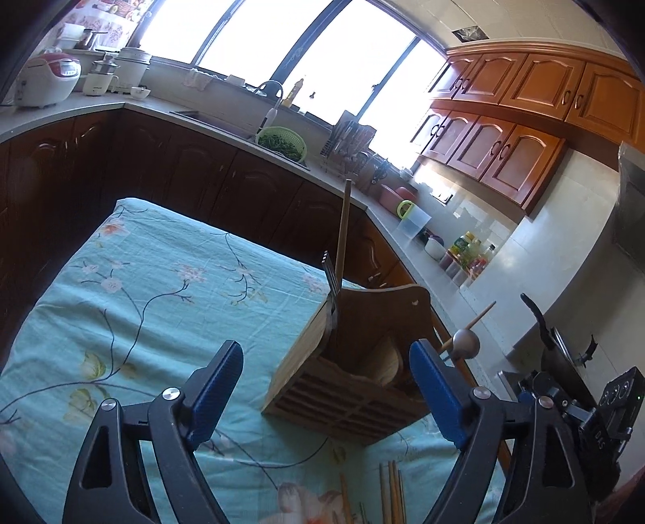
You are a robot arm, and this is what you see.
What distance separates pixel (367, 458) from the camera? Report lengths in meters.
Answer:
The depth is 0.235 meters.
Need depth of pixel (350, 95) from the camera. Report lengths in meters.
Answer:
1.439 meters or so.
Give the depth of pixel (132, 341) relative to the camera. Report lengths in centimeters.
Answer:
I'd say 19.1 centimeters.
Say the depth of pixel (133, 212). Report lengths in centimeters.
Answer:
31.6 centimeters from the camera.
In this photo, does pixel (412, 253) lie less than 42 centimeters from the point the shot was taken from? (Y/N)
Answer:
N.
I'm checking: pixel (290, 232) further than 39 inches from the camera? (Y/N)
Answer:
Y.
